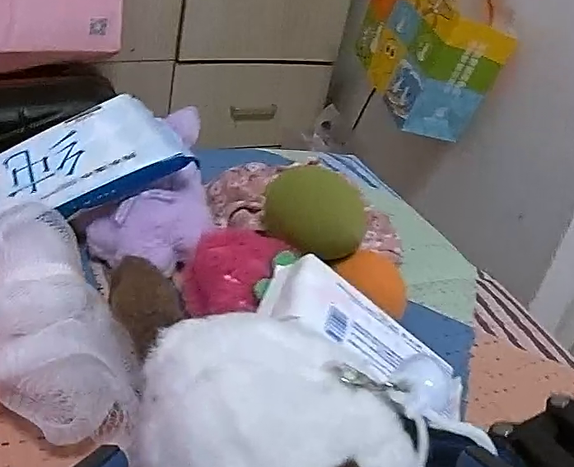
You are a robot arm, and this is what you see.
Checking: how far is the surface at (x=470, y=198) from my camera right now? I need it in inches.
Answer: 36.6
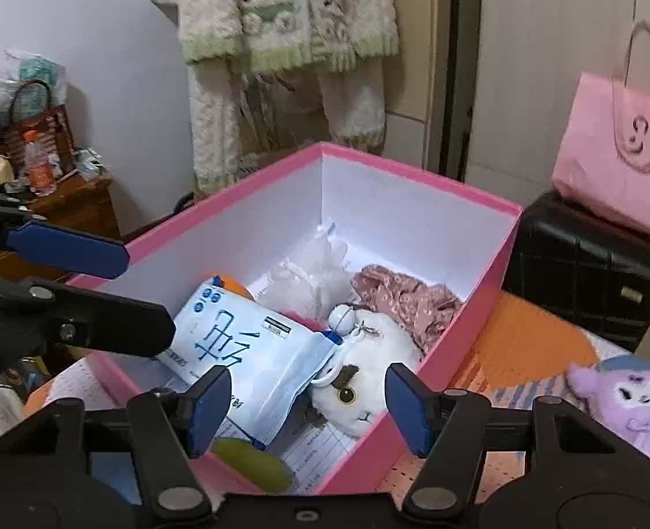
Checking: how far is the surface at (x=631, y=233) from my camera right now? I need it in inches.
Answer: 28.6
